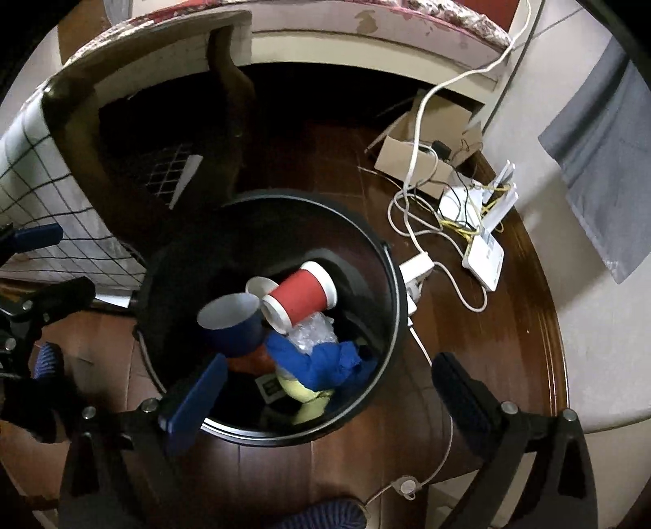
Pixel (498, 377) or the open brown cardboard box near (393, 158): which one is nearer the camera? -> The closer one is pixel (498, 377).
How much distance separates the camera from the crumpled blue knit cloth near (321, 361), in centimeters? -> It's roughly 25.8 cm from the lens.
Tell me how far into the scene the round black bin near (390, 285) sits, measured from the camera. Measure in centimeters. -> Roughly 21.6 cm.
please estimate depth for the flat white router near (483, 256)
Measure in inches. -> It's 19.6 in away.
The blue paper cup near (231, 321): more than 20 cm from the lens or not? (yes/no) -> yes
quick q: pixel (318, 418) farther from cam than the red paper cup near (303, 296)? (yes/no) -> no
